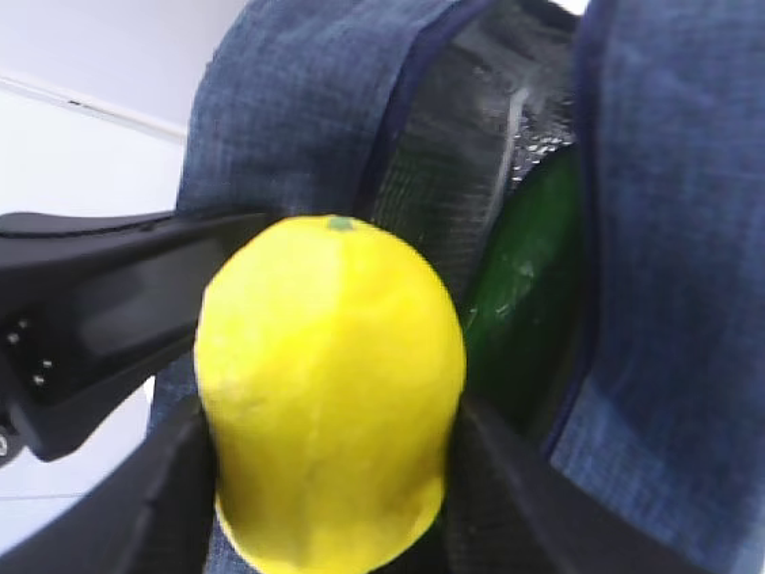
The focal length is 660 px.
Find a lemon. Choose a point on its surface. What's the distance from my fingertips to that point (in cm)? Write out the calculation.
Where the fingertips would meet: at (327, 440), depth: about 12.1 cm
Lemon: at (332, 358), depth: about 10.2 cm
Forward = object depth - fingertip depth = 10.2 - 12.1 = -1.9 cm
Right of the fingertips: about 0.1 cm
Down from the fingertips: about -1.7 cm
Distance = sqrt(forward^2 + right^2 + down^2) = sqrt((-1.9)^2 + 0.1^2 + (-1.7)^2) = 2.6 cm
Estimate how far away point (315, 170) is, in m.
0.16
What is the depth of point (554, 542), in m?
0.07
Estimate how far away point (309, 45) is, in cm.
15.5
